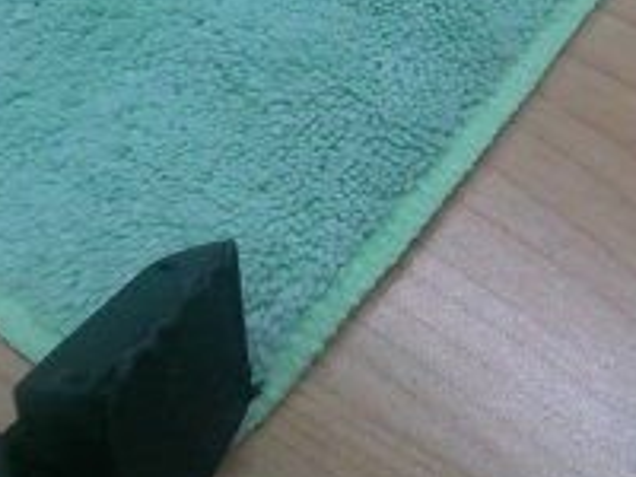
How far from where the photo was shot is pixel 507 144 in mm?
117

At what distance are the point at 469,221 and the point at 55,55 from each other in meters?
0.085

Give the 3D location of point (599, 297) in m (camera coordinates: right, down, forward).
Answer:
(0.044, 0.009, 0.102)

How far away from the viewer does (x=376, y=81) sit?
0.415 feet

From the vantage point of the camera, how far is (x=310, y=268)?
0.369 ft

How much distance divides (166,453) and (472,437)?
45 millimetres

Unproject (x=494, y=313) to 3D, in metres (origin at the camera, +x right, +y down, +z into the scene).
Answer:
(0.027, 0.012, 0.104)

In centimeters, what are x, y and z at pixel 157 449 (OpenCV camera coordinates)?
(-1.5, 2.0, 7.1)

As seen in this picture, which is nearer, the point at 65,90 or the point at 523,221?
the point at 523,221

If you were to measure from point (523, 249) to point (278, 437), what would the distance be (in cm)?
4.7

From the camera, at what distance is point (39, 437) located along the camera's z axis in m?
0.065

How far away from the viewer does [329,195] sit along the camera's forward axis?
0.387 ft

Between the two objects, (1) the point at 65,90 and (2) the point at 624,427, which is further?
(1) the point at 65,90

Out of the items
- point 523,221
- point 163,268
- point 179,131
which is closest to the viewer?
point 163,268

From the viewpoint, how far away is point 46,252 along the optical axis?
4.86 inches

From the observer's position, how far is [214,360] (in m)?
0.083

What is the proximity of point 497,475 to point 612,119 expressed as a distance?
0.064 metres

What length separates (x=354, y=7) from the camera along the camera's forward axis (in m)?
0.136

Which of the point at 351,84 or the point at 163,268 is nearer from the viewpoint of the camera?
the point at 163,268

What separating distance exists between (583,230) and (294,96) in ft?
0.186

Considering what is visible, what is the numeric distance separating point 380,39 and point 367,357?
0.062 m

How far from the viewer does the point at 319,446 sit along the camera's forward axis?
0.101 metres

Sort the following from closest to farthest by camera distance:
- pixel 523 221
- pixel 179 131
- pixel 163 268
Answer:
pixel 163 268 → pixel 523 221 → pixel 179 131
